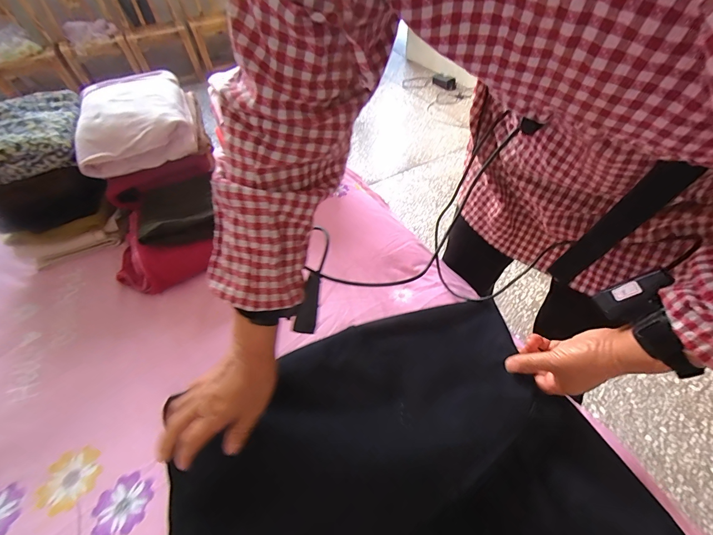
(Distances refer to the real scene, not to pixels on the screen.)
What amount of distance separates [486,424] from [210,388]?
322 mm

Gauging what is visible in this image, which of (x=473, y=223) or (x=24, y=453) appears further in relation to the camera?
(x=473, y=223)

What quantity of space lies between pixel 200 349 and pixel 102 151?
36.5 cm

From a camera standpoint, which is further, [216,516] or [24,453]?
[24,453]

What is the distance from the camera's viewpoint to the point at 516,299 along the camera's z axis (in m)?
1.14

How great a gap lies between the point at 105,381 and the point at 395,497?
438 mm

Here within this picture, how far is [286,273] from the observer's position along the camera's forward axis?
1.077 feet

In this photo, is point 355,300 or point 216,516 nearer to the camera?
point 216,516

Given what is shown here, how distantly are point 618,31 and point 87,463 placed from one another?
64.9cm

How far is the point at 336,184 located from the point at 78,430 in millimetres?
467

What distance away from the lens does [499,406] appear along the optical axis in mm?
393

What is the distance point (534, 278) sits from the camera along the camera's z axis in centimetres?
116.8

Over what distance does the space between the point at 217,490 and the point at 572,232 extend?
56.6 centimetres

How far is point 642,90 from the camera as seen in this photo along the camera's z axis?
7.76 inches

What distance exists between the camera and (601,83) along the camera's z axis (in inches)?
8.09

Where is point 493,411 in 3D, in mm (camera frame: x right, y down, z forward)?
(168, 177, 390)

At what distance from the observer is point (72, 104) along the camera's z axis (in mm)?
584

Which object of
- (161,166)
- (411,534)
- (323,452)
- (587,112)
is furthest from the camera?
(161,166)

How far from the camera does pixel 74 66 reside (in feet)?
6.42

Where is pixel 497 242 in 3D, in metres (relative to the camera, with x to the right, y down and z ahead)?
(0.257, -0.046, 0.580)

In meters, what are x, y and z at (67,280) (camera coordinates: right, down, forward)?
(-0.518, 0.022, 0.570)

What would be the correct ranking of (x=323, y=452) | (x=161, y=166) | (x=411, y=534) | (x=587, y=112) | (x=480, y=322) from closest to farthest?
(x=587, y=112) → (x=411, y=534) → (x=323, y=452) → (x=480, y=322) → (x=161, y=166)

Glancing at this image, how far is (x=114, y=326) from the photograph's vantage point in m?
0.52
